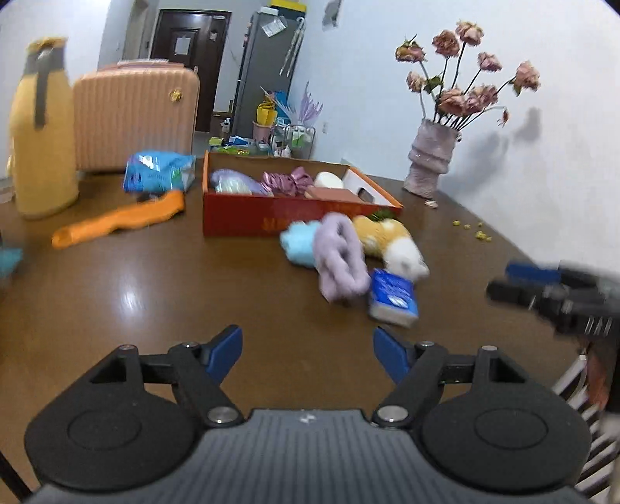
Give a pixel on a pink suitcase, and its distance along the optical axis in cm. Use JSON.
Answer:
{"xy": [135, 116], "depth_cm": 48.0}

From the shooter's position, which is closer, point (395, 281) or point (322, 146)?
point (395, 281)

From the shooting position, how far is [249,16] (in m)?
3.364

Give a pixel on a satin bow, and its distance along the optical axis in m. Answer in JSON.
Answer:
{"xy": [285, 182], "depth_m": 0.563}

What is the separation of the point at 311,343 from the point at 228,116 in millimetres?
4655

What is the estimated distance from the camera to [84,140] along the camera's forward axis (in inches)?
17.84

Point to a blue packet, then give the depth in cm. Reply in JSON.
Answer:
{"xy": [159, 176], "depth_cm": 47.4}

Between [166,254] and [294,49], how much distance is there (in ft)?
10.202

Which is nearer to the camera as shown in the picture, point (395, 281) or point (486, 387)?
point (486, 387)

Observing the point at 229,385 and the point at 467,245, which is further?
the point at 467,245

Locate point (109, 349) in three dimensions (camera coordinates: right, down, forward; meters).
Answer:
(-0.185, 0.089, 0.211)

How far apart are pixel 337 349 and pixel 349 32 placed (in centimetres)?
215.7

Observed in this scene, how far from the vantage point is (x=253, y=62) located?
254.2 centimetres

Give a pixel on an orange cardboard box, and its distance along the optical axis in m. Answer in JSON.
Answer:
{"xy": [248, 221], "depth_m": 0.415}

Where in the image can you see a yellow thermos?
(42, 143)

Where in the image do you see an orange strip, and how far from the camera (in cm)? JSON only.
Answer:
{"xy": [116, 223], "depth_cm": 37.1}

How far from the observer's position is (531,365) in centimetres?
30.6

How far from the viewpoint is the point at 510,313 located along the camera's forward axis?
1.333ft

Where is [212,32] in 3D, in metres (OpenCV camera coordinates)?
(-1.503, -3.412, 3.355)

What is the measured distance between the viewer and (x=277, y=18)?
2310mm

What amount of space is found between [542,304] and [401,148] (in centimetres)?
128.9

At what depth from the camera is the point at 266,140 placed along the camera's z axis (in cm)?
265.5

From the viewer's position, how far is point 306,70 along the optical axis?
7.854 ft
